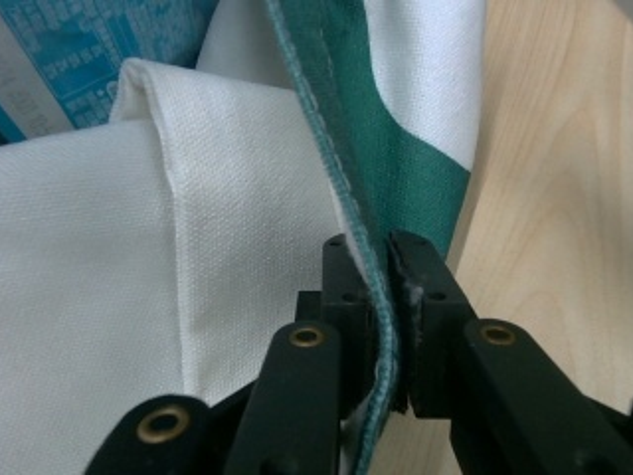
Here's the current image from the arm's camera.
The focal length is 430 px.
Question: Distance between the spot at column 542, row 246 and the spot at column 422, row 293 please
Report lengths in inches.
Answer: Straight line: 3 in.

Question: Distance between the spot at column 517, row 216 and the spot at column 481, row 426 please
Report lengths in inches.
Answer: Straight line: 4 in.

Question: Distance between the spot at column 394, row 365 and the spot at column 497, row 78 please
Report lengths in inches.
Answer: Straight line: 5 in.

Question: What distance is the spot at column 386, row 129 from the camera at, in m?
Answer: The depth is 0.12 m.

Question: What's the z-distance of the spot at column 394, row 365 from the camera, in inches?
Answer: The camera is 3 in from the spot at column 394, row 365.

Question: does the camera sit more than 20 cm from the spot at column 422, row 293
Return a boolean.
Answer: false

